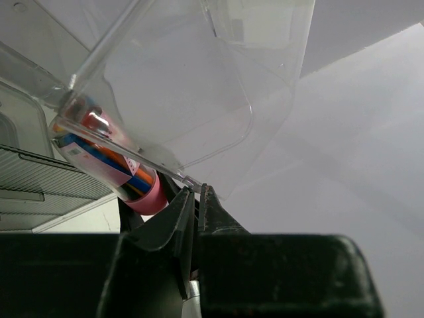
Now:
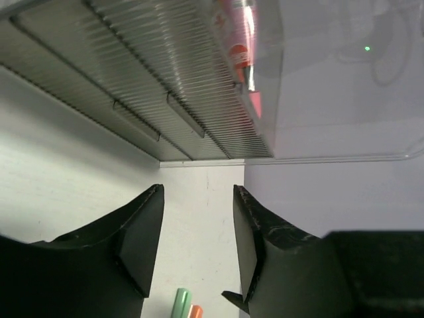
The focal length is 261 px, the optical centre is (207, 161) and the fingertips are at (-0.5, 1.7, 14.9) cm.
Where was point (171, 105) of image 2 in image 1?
out of view
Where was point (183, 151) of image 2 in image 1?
[43, 213]
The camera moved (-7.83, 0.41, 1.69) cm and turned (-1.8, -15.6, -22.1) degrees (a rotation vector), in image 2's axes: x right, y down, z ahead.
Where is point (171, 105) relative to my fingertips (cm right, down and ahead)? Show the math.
In image 1: out of view, so can't triangulate
Depth by eye ≈ 19.8 cm
Right of the camera = (x - centre x) * depth / focal length = (171 - 207) * 19.8 / 261 = -2.7 cm
Down from the camera = (y - centre y) * depth / focal length = (105 - 161) * 19.8 / 261 = -4.2 cm
From the fingertips = (right, down, depth) - fingertips = (-2.7, -4.2, 19.8) - (-0.5, 1.7, 14.9) = (-2.2, -5.9, 4.9) cm
Between the fingers? no
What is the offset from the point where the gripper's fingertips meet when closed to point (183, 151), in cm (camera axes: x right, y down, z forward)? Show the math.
In image 1: (43, 213)
Lens distortion: small
Corrected for the turn = (43, 213) rotated by (1.8, 15.6, 22.1) degrees = (124, 154)
Disparity in x = 124 - 183 = -59 px
Pixels from centre = 124 - 207 = -83 px
Depth = (focal length * move right - pixels from centre * move ahead) / disparity = (261 * (-7.83) - (-83) * 1.69) / (-59) = (-2043.63 - (-140.27)) / (-59) = -1903.36 / (-59) = 32.3 cm
Right of the camera = (x - centre x) * depth / focal length = (183 - 207) * 32.3 / 261 = -3.0 cm
Down from the camera = (y - centre y) * depth / focal length = (151 - 161) * 32.3 / 261 = -1.2 cm
From the fingertips = (right, down, depth) - fingertips = (-3.0, -1.2, 32.3) - (-0.5, 1.7, 14.9) = (-2.5, -2.9, 17.4) cm
Between the fingers? no
